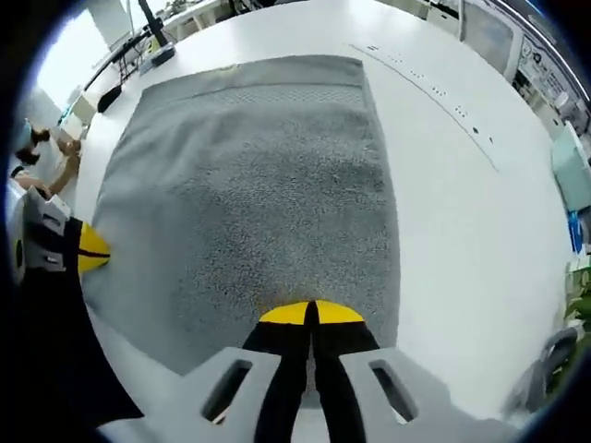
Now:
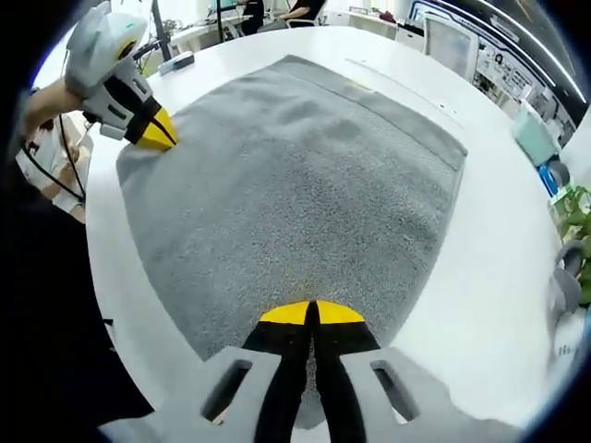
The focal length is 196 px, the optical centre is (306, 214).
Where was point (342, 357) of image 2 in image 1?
on the gripper
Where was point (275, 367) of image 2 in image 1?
on the gripper
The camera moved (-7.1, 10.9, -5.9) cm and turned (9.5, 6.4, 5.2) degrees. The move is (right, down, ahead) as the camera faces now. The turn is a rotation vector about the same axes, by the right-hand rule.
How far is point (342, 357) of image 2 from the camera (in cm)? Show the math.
Match in image 1: it moves with the camera, so can't triangulate
Depth ~ 5.7 cm
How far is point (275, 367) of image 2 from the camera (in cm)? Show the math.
Match in image 1: it moves with the camera, so can't triangulate
Depth ~ 5.0 cm
